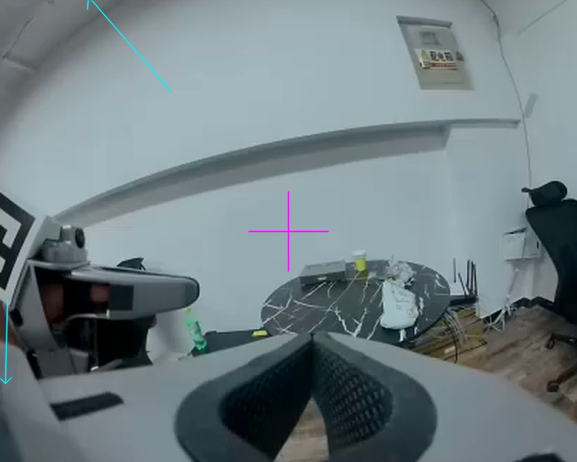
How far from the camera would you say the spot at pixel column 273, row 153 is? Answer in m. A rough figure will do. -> I'd say 1.2 m.
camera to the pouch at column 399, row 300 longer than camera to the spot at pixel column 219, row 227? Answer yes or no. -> no
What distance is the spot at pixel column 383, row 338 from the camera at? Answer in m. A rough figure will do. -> Its depth is about 0.5 m.
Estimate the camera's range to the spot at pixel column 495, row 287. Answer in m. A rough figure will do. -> 1.1 m or so.
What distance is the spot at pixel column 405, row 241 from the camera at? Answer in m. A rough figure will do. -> It's 1.2 m away.
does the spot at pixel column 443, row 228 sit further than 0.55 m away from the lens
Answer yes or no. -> yes
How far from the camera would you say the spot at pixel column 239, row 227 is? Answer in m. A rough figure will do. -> Estimated at 1.3 m.
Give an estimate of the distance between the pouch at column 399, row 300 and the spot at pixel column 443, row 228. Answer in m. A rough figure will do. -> roughly 1.0 m
